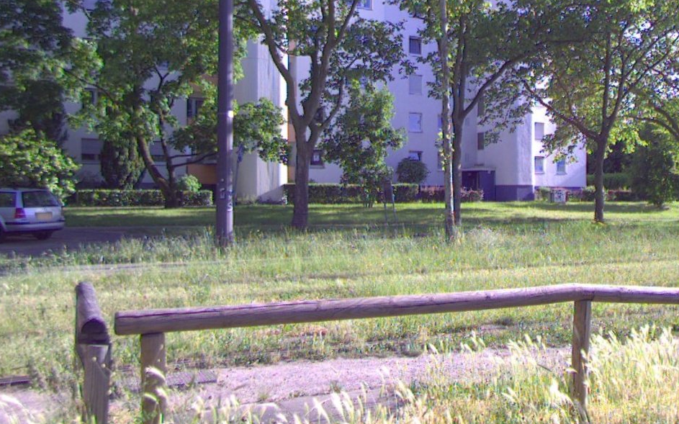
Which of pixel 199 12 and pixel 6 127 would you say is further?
pixel 6 127

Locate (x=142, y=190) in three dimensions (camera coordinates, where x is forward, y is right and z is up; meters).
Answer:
(38.72, -10.19, 1.14)

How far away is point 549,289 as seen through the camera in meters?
8.96

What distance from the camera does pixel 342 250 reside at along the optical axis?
12639 millimetres

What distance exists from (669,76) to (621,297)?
92.9 feet

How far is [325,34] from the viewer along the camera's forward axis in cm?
2274

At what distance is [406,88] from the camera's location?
5215 cm

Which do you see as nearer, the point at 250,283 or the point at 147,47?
the point at 250,283

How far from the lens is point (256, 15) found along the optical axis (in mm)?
22261

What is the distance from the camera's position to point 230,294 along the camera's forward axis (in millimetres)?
8502

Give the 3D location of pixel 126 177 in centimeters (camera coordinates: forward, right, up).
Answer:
(3964, -1123, 181)

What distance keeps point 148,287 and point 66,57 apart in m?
32.3

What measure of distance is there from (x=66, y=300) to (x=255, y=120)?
27.5 metres

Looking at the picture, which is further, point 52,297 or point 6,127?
point 6,127

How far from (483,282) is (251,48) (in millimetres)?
35117

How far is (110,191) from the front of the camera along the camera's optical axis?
37980 mm

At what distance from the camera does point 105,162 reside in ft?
128

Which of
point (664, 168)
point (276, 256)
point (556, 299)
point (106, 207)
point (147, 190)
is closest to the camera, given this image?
point (556, 299)

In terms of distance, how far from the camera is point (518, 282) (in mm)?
9478

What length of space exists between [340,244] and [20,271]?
6.30 metres

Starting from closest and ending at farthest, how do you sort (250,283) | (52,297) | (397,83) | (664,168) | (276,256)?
1. (52,297)
2. (250,283)
3. (276,256)
4. (664,168)
5. (397,83)

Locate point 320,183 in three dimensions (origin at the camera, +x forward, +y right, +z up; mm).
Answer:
(43620, -1038, 1670)

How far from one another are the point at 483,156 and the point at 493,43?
2450 cm
